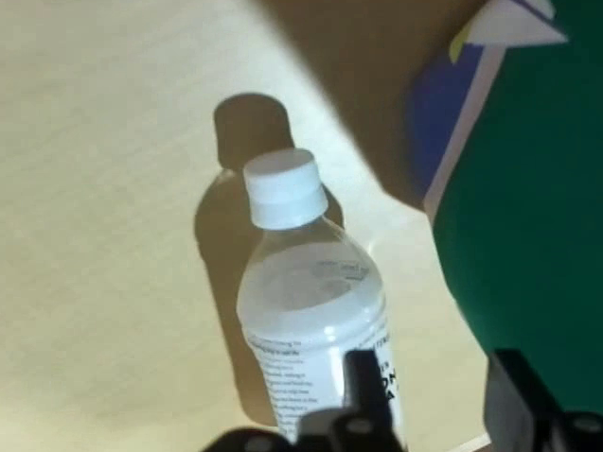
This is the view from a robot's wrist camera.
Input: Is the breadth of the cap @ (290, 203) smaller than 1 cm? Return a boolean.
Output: False
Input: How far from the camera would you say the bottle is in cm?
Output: 26.4 cm
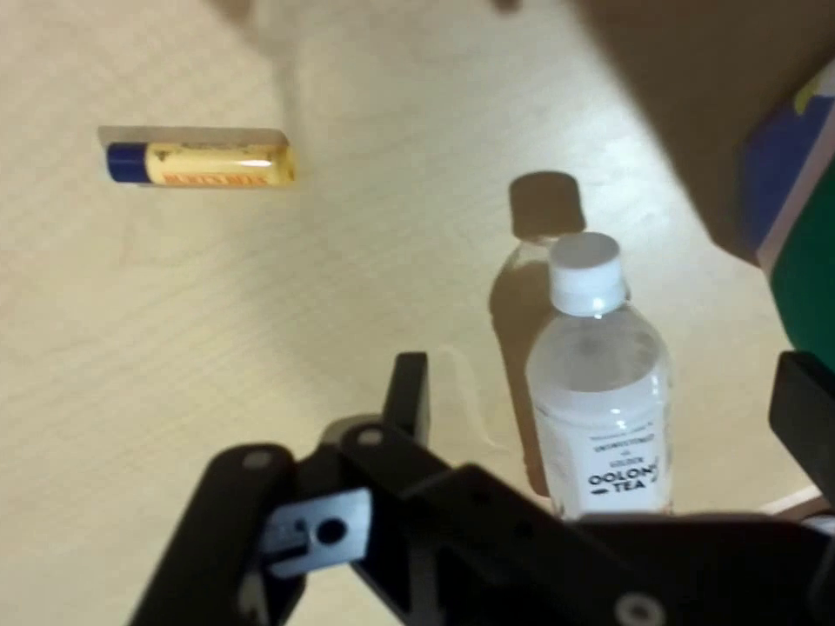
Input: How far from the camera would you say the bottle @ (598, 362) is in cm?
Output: 26.2 cm
